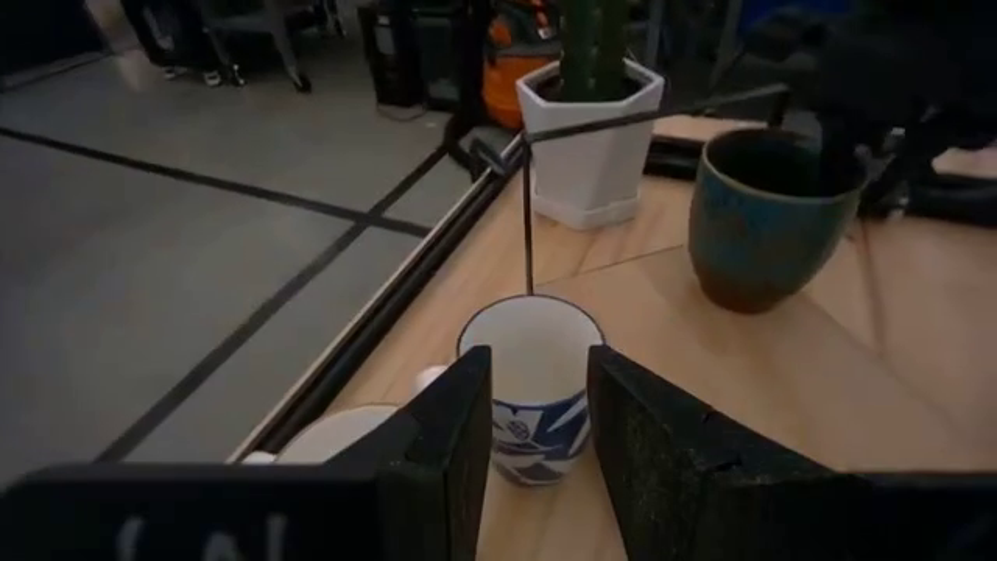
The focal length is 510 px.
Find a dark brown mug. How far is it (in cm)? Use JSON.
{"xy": [775, 211], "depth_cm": 31.0}
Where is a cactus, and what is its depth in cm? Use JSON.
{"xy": [594, 47], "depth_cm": 45.6}
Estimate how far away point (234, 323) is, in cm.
175.7
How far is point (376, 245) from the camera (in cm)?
206.0
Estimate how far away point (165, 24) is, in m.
3.447
